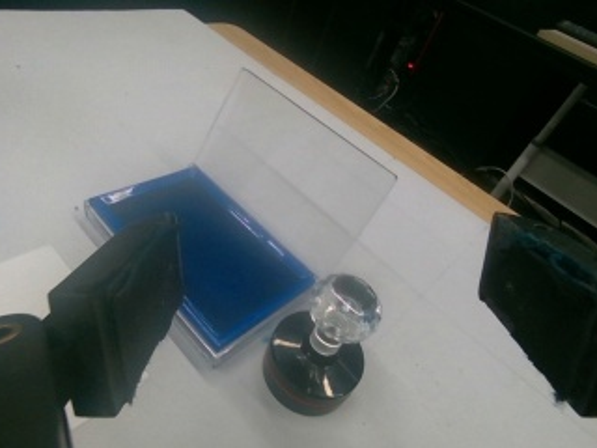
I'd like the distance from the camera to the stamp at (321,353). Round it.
21 centimetres

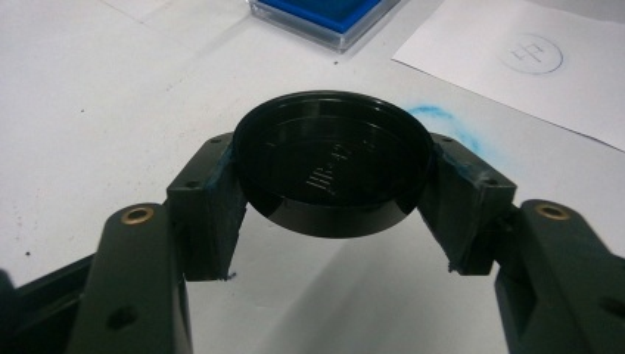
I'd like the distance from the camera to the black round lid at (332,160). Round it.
11 centimetres

